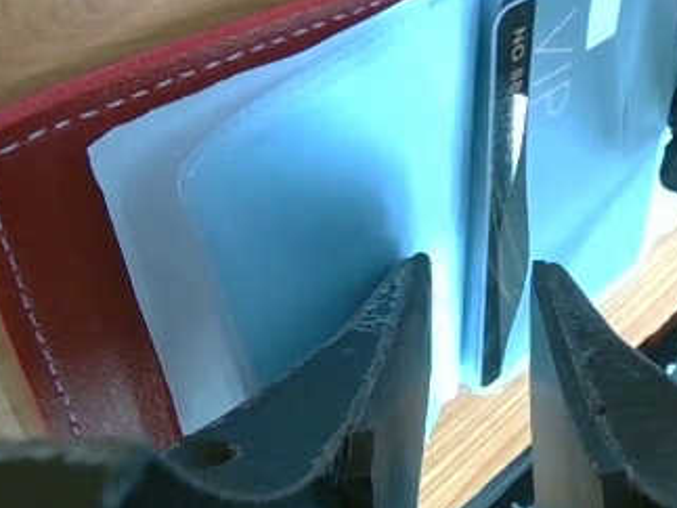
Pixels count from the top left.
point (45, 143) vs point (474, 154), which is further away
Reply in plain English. Comparing how far point (45, 143) and point (474, 154) are from the camera, the farther is point (474, 154).
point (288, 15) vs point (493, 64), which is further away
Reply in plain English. Comparing how far point (288, 15) and point (493, 64) are from the camera, the farther is point (493, 64).
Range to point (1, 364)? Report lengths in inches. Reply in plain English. The estimated depth of point (1, 364) from the camera is 4.6 inches.
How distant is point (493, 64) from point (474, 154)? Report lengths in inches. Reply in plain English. The distance separating point (474, 154) and point (493, 64) is roughly 0.7 inches.
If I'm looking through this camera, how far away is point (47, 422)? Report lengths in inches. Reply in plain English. As far as I can tell, point (47, 422) is 4.8 inches from the camera.
